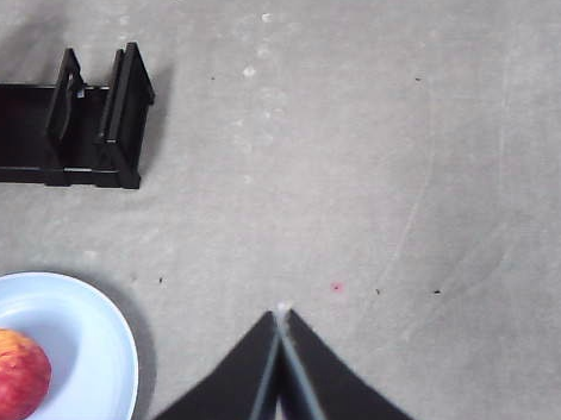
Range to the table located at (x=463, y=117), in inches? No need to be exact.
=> About 22 inches from the camera.
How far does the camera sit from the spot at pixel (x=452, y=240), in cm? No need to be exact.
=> The camera is 50 centimeters from the spot at pixel (x=452, y=240).
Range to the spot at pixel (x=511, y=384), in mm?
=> About 442 millimeters from the camera.
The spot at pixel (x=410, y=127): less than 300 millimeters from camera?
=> no
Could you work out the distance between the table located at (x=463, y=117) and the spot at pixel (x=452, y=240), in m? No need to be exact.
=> It comes to 0.15 meters.
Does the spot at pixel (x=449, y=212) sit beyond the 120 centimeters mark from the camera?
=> no
